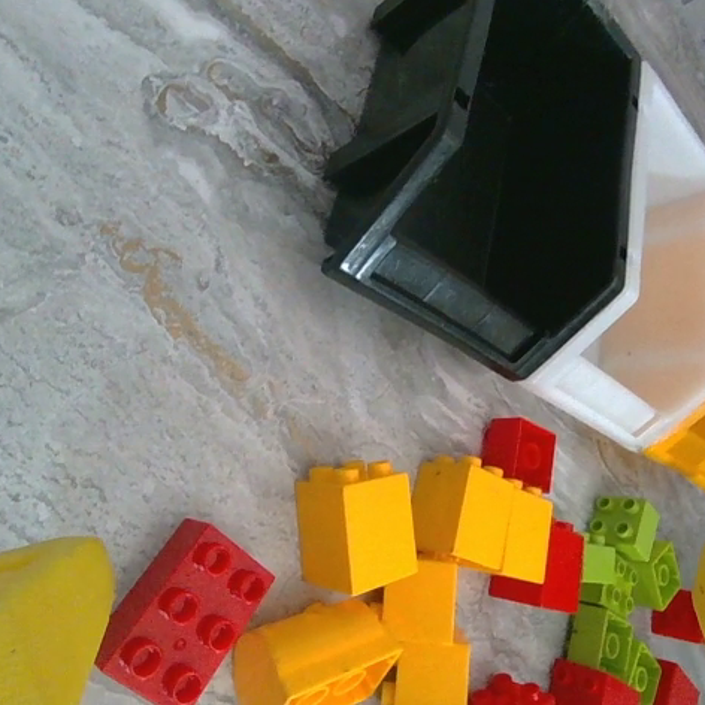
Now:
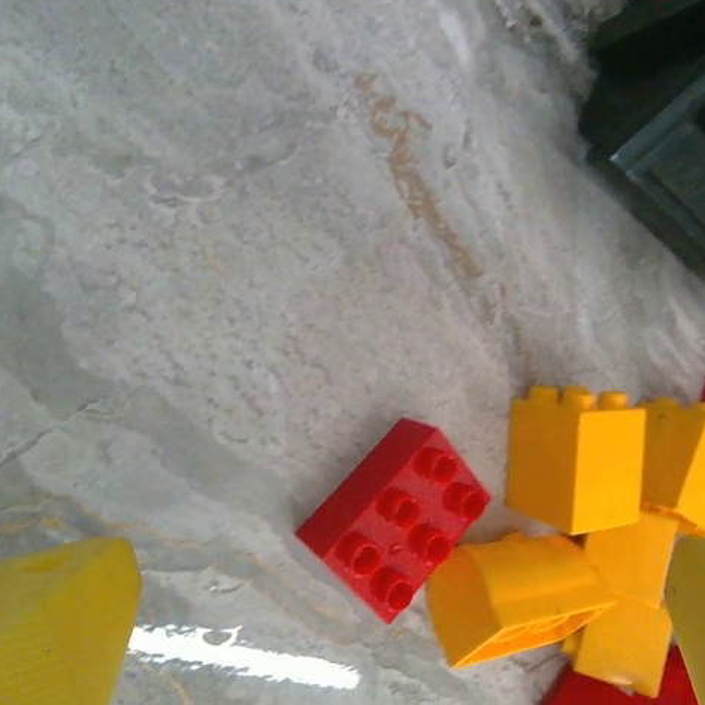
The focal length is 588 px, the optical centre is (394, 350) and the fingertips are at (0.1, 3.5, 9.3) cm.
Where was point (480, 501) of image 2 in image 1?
[262, 583]
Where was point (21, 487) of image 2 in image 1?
out of view
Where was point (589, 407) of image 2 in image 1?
[355, 479]
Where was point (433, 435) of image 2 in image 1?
[207, 531]
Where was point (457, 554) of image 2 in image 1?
[251, 636]
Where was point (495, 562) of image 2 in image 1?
[283, 636]
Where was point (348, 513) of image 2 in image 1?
[133, 619]
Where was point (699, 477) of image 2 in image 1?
[471, 521]
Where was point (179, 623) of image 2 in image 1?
out of view
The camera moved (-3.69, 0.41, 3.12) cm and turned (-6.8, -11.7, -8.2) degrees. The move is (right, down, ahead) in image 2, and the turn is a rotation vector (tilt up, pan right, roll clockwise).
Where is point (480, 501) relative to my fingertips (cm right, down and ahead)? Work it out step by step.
Same point in image 1: (262, 583)
Lens distortion: small
With the camera's turn undone = (262, 583) rotated by (6.8, 11.7, 8.2) degrees = (362, 489)
Disparity in x = 362 - 480 = -118 px
Pixels from centre = 362 - 394 = -32 px
Depth = (focal length * move right - pixels from centre * move ahead) / disparity = (588 * (-3.69) - (-32) * 3.12) / (-118) = (-2169.72 - (-99.84)) / (-118) = -2069.88 / (-118) = 17.5 cm
Right of the camera = (x - centre x) * depth / focal length = (480 - 394) * 17.5 / 588 = 2.6 cm
Down from the camera = (y - centre y) * depth / focal length = (501 - 350) * 17.5 / 588 = 4.5 cm
From the fingertips = (right, down, depth) - fingertips = (2.6, 4.5, 17.5) - (0.1, 3.5, 9.3) = (2.5, 1.0, 8.2) cm
Between the fingers? no
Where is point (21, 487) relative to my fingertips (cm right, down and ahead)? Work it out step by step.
Same point in image 1: out of view, so can't triangulate
Depth ≈ 13.2 cm
Right of the camera = (x - centre x) * depth / focal length = (21 - 394) * 13.2 / 588 = -8.4 cm
Down from the camera = (y - centre y) * depth / focal length = (487 - 350) * 13.2 / 588 = 3.1 cm
From the fingertips = (right, down, depth) - fingertips = (-8.4, 3.1, 13.2) - (0.1, 3.5, 9.3) = (-8.5, -0.4, 3.9) cm
Between the fingers? no
